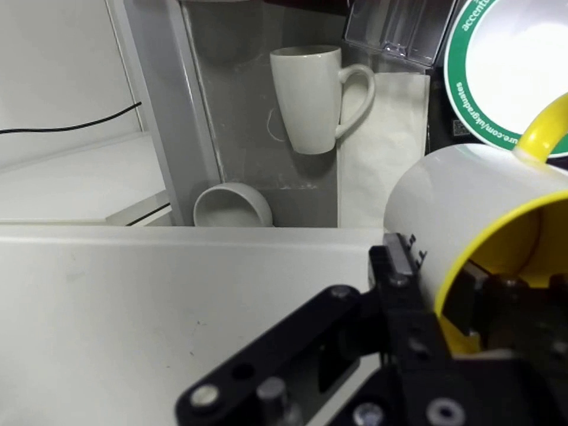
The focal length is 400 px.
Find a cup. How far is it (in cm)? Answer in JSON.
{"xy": [231, 207], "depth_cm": 51.9}
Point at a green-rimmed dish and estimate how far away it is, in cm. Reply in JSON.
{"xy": [560, 52], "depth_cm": 34.2}
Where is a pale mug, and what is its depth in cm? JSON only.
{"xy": [309, 101], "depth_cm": 40.0}
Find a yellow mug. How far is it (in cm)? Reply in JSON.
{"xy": [512, 189], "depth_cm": 12.2}
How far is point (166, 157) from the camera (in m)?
0.47
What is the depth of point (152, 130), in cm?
46.0
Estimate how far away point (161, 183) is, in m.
0.56
